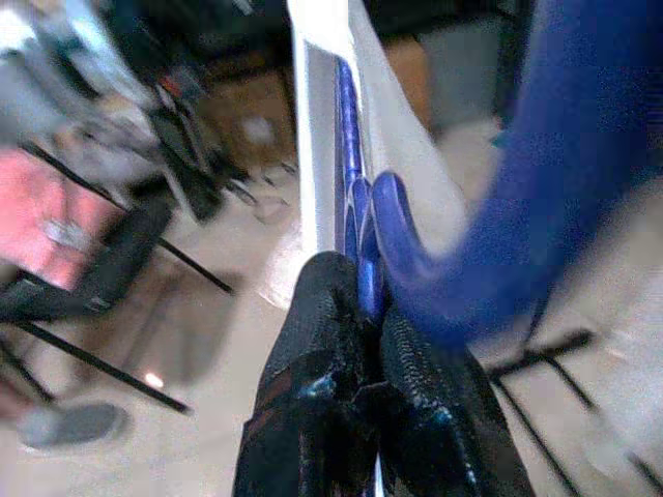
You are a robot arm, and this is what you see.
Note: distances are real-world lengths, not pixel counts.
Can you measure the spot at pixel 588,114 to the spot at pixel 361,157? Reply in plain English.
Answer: Roughly 58mm.
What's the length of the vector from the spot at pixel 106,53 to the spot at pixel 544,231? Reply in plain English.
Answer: About 265mm apart.
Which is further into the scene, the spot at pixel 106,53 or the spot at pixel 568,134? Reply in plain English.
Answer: the spot at pixel 106,53
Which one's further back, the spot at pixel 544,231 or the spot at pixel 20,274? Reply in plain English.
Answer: The spot at pixel 20,274 is further away.
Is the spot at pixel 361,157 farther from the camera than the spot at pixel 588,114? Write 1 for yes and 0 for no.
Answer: 1
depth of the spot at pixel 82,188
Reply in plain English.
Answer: 974mm, roughly.
